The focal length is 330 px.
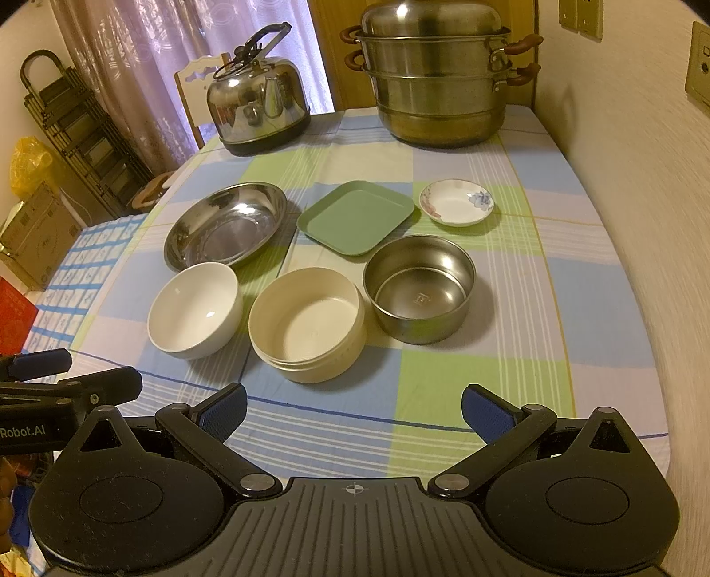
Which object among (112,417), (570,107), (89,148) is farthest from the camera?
(89,148)

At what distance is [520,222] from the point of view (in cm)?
40.7

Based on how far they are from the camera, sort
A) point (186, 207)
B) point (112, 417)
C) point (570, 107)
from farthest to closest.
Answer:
point (186, 207) → point (570, 107) → point (112, 417)

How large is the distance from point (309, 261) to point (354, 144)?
1.054ft

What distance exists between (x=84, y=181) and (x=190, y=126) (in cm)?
81.7

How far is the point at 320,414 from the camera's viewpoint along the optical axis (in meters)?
0.308

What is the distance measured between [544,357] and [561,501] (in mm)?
292

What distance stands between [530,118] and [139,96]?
7.038 ft

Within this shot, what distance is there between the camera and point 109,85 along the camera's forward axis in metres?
1.359

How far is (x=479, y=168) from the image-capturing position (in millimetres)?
493

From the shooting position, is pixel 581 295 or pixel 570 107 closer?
pixel 581 295

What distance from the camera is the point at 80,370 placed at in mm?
396

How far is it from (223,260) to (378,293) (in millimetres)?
244

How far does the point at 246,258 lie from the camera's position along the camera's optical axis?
1.387ft

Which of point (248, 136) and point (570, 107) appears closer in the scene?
point (570, 107)

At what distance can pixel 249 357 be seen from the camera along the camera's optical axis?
363mm

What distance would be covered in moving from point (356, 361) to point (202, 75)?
5.915 feet

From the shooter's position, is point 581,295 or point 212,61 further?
point 212,61

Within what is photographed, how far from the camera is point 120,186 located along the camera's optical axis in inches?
72.79

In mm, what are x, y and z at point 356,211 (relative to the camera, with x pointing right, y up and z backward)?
(3, 141, -473)

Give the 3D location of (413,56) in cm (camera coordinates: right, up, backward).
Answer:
(9.5, 40.2, -41.2)

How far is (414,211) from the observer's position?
0.453 m

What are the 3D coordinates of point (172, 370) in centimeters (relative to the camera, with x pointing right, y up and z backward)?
(-22.9, -7.9, -37.0)
